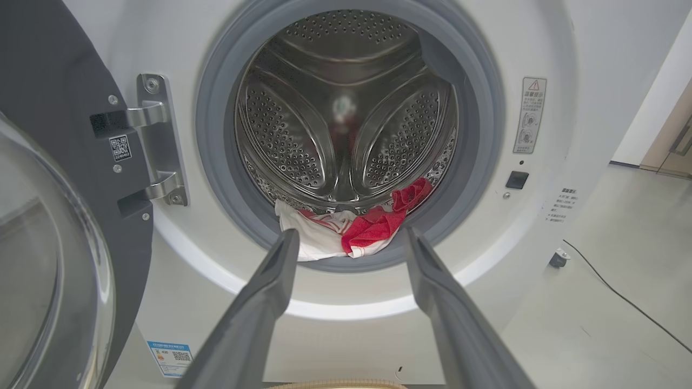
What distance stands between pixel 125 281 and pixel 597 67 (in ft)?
1.65

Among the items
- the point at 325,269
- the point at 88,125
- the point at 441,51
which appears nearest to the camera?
the point at 88,125

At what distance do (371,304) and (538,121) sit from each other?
1.063ft

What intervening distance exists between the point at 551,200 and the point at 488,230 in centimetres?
8.2

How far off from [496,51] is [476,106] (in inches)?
2.09

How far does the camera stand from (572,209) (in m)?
0.33

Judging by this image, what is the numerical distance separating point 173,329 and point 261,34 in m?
0.44

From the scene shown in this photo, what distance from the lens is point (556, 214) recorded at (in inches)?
13.14

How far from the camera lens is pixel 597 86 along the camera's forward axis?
0.840 feet

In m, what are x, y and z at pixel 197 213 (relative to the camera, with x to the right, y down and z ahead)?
(-0.182, 0.009, 0.319)

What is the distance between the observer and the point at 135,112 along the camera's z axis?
229 mm

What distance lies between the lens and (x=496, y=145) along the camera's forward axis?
300 mm

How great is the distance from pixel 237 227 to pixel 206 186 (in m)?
0.07

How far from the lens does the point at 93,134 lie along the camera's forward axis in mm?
195

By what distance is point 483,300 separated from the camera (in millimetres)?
395

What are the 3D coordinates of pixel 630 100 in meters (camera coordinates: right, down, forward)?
(0.300, -0.112, 0.264)

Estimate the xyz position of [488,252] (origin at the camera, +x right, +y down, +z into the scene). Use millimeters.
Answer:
(194, 64, 362)

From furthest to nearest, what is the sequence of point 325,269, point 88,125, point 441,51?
point 325,269 > point 441,51 > point 88,125

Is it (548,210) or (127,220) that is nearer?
(127,220)

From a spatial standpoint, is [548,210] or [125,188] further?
[548,210]

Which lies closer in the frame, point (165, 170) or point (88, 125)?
point (88, 125)

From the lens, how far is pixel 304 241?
35.7 cm

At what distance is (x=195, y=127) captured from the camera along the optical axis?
0.874ft
